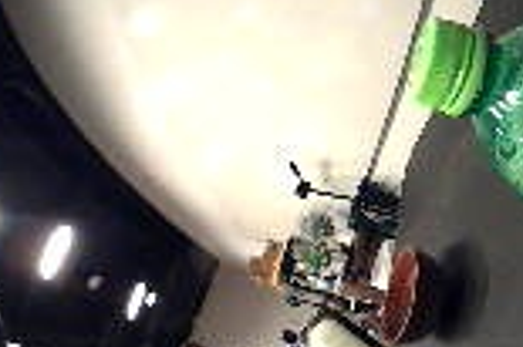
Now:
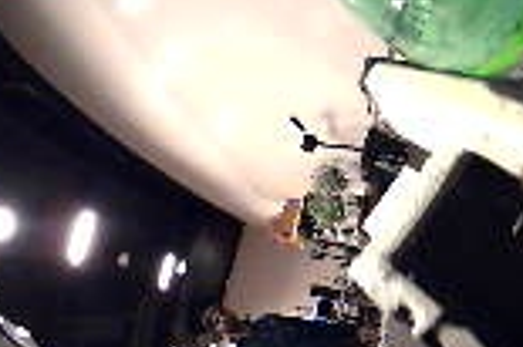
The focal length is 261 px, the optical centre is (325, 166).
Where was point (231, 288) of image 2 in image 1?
[199, 324]
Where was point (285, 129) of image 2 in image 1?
[283, 173]
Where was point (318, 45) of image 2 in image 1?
[325, 99]
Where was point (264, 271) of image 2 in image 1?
[237, 311]
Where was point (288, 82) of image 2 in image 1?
[290, 129]
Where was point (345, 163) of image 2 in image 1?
[334, 210]
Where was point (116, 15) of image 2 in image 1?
[132, 38]
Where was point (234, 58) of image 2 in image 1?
[241, 100]
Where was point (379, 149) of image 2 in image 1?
[369, 199]
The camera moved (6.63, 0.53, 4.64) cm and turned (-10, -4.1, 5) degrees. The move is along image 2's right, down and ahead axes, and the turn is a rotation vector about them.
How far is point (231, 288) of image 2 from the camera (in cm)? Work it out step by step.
In image 1: (199, 324)
Lens distortion: too large to triangulate
Depth by eye: about 572.0 cm
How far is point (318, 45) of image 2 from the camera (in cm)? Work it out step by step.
In image 1: (325, 99)
Lens distortion: too large to triangulate
Depth by eye: about 95.7 cm
